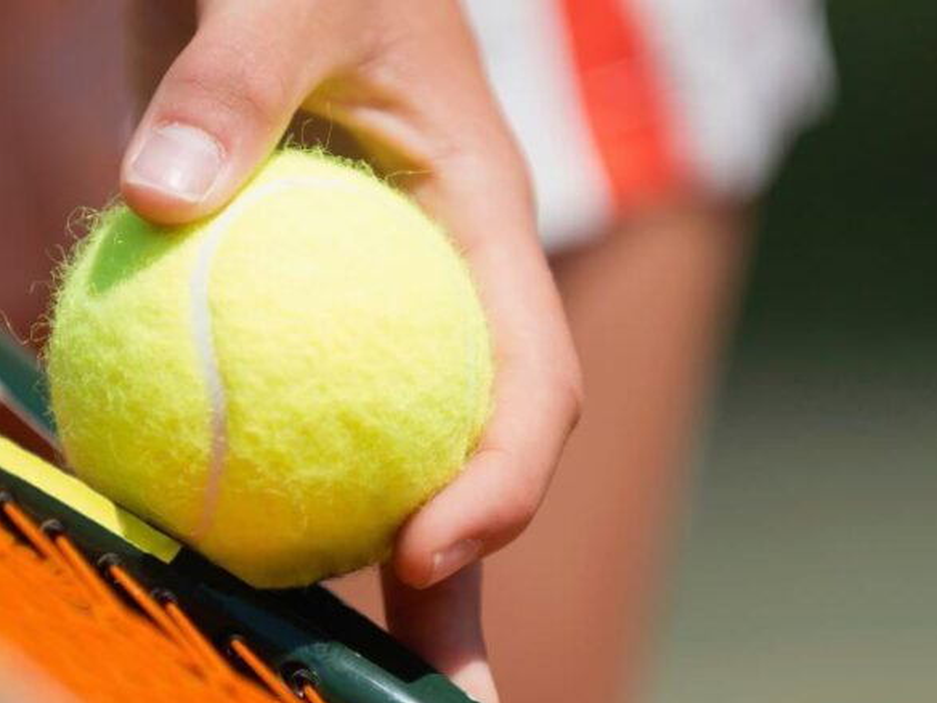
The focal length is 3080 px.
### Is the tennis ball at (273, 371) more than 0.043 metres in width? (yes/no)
Yes.

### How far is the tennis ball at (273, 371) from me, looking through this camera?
0.463 metres.

